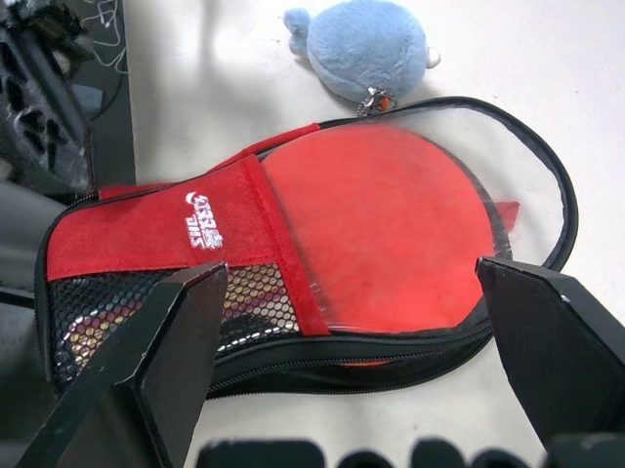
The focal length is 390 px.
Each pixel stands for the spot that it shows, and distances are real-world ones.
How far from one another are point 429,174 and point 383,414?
0.478ft

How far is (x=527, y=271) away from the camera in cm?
8.1

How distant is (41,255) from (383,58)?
220 mm

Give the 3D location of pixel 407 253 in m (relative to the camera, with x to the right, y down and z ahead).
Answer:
(0.056, 0.011, 0.216)

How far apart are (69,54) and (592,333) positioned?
23.8 centimetres

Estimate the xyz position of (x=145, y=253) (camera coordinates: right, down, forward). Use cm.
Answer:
(-8.2, 0.9, 19.4)

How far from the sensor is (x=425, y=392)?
0.722ft

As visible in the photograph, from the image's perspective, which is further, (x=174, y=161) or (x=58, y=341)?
(x=174, y=161)

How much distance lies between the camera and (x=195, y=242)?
0.655ft

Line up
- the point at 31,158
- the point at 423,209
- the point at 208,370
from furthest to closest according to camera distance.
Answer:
the point at 423,209 > the point at 31,158 > the point at 208,370

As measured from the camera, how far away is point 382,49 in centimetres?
23.5

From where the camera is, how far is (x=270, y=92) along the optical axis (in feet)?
0.930

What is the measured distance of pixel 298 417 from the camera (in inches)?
8.05

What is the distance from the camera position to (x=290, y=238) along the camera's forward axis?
20.6cm

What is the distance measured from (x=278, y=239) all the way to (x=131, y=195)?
0.286ft

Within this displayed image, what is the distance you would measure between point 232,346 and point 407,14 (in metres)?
0.225

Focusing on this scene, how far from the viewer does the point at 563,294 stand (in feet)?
0.232

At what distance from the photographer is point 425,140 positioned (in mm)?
258

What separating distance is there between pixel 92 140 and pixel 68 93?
23mm

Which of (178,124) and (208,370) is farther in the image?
(178,124)

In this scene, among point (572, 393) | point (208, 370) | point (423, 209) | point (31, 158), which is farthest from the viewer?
point (423, 209)

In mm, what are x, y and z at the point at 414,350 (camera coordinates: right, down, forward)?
(52, 57, 188)
